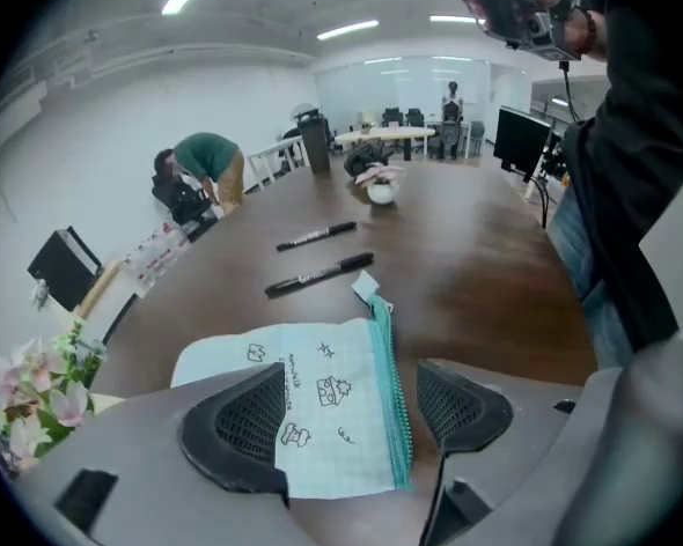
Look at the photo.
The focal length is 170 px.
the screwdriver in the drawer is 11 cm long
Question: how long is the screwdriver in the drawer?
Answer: 11 cm

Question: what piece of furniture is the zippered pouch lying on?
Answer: table

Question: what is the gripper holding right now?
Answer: nothing, its jaws are open

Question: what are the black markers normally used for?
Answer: writing or drawing

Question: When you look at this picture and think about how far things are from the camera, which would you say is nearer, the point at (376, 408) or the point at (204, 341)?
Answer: point at (376, 408)

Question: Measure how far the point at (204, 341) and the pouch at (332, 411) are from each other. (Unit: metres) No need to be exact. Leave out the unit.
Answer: 0.18

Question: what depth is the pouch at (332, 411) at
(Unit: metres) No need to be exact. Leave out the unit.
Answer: 0.12

